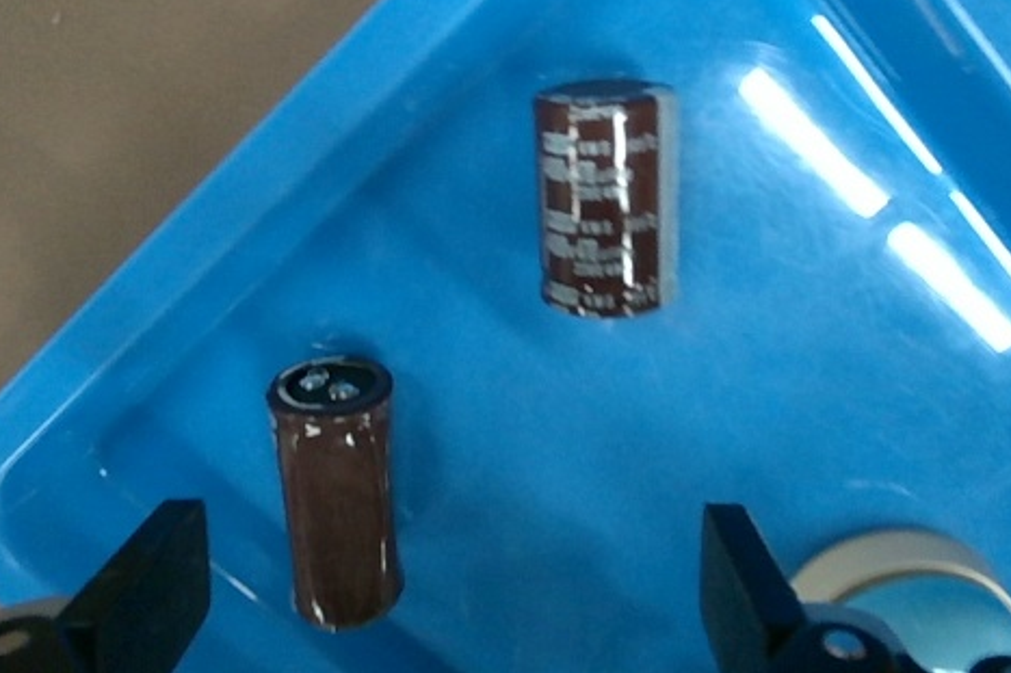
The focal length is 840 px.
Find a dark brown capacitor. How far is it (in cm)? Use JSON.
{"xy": [609, 135], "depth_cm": 16.2}
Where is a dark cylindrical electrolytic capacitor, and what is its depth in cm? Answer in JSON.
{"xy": [330, 405], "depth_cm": 19.0}
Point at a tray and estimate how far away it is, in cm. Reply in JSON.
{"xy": [925, 325], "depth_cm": 20.4}
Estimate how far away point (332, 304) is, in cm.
20.6
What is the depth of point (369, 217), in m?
0.198
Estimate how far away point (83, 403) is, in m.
0.188
